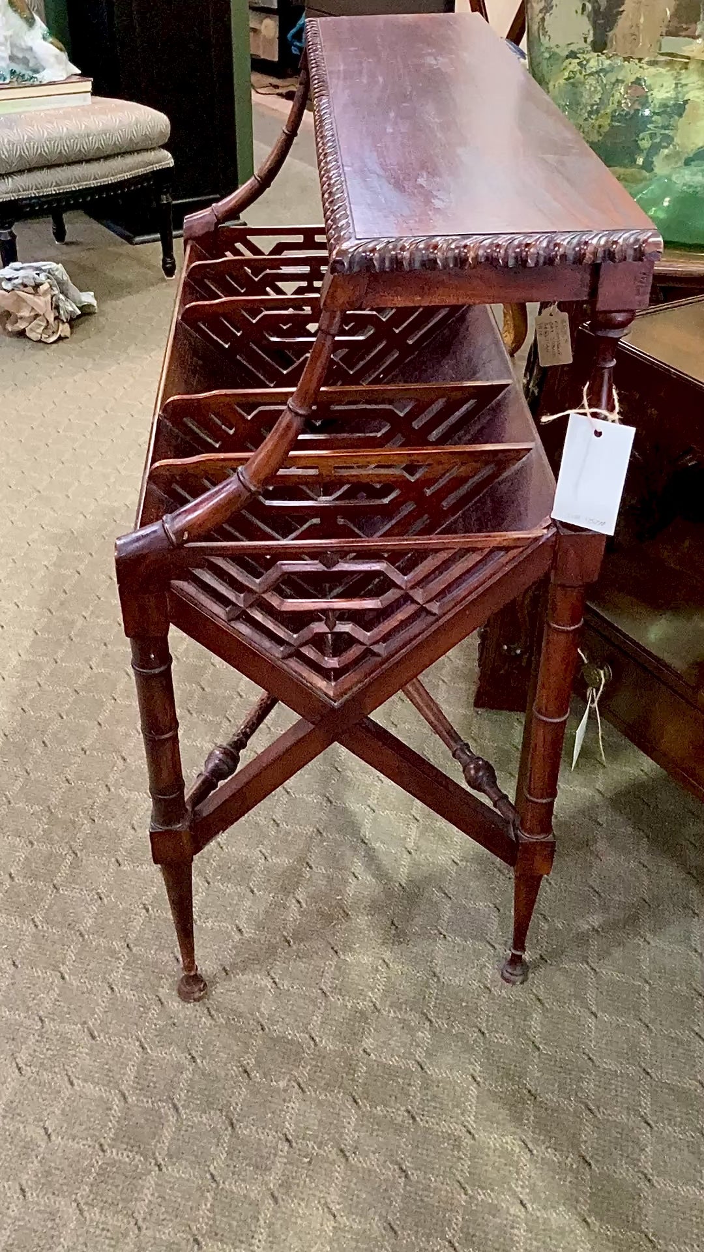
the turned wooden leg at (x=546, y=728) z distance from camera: 1.26 m
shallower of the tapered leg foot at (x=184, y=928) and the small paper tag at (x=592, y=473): the small paper tag
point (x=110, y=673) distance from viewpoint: 1.85 m
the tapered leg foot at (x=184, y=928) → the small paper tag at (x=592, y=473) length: 0.61 m
